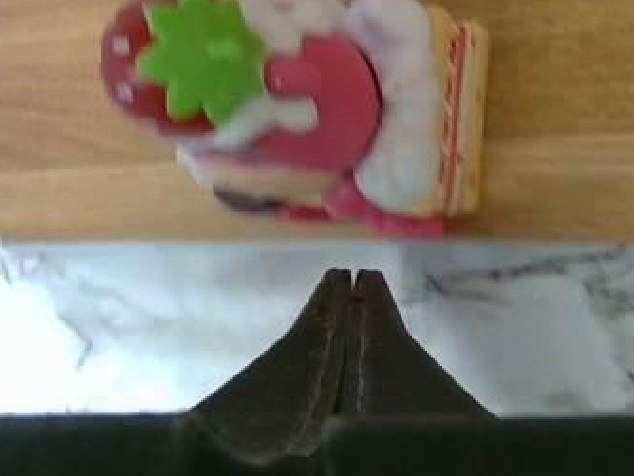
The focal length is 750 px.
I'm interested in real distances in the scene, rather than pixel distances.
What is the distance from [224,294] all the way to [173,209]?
0.027 meters

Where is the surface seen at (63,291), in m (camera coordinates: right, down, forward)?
(-0.077, 0.016, 0.238)

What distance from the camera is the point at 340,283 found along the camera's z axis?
0.133 m

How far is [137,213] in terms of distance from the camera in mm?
199

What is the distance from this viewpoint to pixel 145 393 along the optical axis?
0.721 feet

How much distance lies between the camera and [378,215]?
13.3cm

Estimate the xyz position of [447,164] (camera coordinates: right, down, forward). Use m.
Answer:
(0.023, -0.013, 0.131)

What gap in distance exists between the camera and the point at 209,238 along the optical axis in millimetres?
187

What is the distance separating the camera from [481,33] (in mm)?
139

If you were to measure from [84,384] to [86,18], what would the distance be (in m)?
0.108

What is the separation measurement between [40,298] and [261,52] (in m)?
0.168

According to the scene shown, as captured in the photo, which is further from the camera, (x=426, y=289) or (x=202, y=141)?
(x=426, y=289)

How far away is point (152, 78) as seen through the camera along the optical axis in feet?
0.318

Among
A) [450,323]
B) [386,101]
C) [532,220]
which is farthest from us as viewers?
[450,323]

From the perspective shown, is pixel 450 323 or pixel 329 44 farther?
pixel 450 323

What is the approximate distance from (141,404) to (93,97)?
0.287 feet

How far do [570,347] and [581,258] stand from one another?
19mm

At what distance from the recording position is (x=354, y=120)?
4.50 inches

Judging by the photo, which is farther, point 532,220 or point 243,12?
point 532,220

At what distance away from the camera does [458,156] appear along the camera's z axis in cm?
13.5

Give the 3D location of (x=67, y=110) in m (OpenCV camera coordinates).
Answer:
(-0.069, -0.036, 0.213)

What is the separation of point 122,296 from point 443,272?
0.336 feet

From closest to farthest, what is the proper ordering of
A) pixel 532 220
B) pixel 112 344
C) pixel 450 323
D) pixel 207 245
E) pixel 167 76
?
pixel 167 76 < pixel 532 220 < pixel 450 323 < pixel 207 245 < pixel 112 344
